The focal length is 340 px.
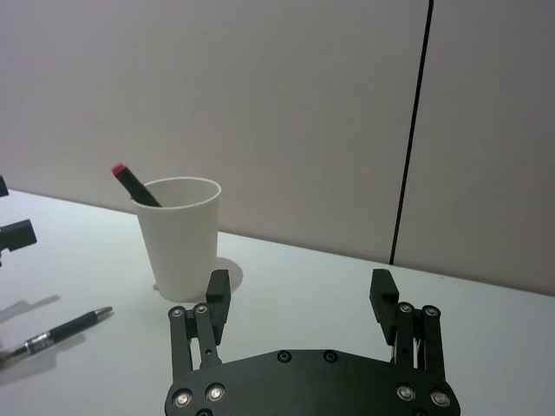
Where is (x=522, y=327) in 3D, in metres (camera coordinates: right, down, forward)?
(0.241, 0.119, 0.335)

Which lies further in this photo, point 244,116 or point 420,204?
point 244,116

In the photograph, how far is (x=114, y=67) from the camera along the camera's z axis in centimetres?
47.4

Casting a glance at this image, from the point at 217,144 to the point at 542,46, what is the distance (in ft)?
1.190

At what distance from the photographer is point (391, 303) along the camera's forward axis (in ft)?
0.503

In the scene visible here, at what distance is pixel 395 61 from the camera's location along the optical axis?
0.350 m

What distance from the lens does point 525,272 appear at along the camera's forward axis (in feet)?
1.258

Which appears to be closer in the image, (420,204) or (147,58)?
(420,204)

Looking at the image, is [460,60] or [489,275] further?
[489,275]

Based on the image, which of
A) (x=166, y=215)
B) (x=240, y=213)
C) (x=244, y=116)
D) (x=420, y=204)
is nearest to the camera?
(x=166, y=215)

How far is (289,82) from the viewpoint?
0.398 metres

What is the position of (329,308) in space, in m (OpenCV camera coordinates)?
(0.053, 0.104, 0.355)

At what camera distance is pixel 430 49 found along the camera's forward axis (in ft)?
1.097

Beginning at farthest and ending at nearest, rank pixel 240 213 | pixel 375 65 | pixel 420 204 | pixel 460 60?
pixel 240 213 → pixel 420 204 → pixel 375 65 → pixel 460 60

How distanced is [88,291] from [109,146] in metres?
0.256

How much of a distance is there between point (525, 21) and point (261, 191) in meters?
0.327

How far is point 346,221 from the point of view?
17.24 inches

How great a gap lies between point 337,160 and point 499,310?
238mm

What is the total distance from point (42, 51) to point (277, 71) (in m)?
0.376

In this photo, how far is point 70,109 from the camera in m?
0.532

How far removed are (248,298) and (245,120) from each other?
0.220 metres

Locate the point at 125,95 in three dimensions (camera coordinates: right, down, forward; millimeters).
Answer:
(-221, -162, 487)

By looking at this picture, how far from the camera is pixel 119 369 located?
10.91 inches
